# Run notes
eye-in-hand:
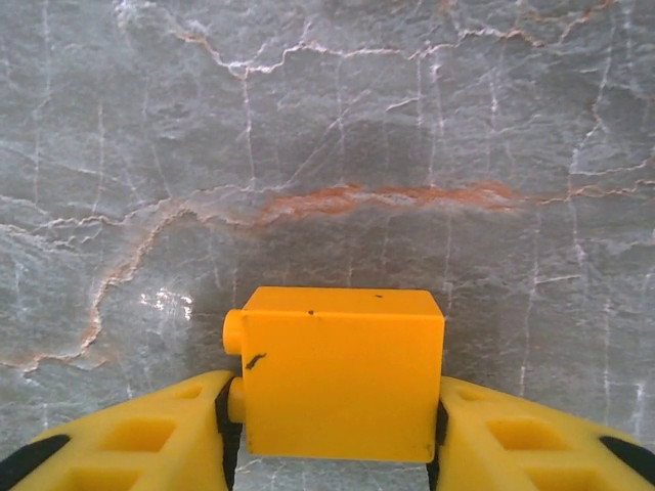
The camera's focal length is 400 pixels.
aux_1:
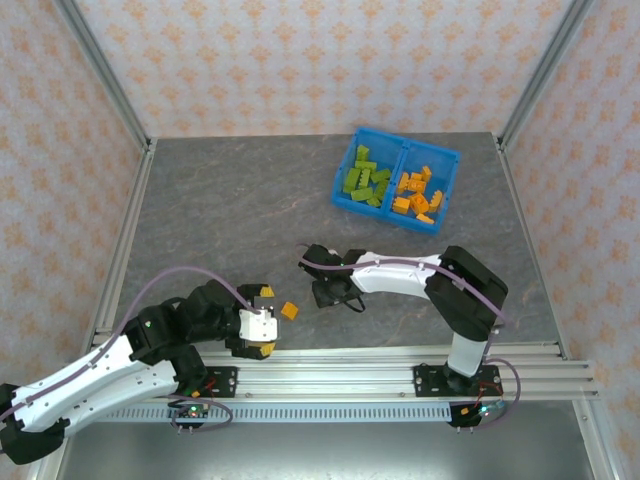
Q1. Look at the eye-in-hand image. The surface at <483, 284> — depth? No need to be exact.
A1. 87 mm

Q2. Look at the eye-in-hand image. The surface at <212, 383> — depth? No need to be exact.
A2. 83 mm

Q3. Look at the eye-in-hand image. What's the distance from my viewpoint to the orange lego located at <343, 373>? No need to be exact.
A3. 76 mm

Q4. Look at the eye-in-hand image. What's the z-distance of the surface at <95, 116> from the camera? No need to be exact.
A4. 85 mm

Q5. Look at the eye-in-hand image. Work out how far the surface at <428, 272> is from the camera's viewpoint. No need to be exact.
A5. 88 mm

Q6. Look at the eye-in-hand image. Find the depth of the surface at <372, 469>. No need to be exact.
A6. 98 mm

